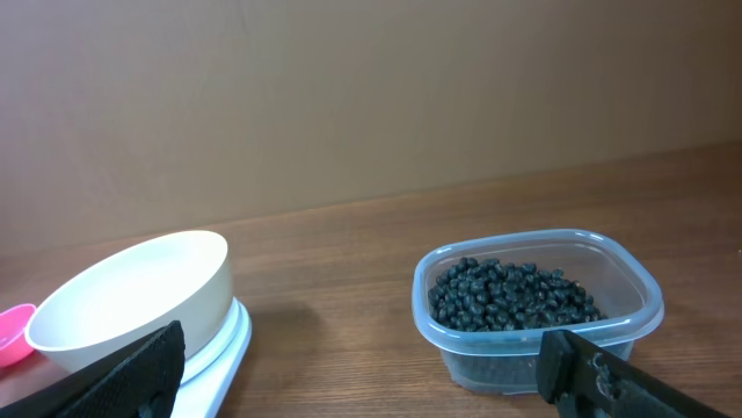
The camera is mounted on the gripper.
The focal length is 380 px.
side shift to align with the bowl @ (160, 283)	left: 8.9 in
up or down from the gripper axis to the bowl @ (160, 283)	down
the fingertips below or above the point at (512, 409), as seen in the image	above
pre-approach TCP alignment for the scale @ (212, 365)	left: 5.3 in, down: 7.4 in
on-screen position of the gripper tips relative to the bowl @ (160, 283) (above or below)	below
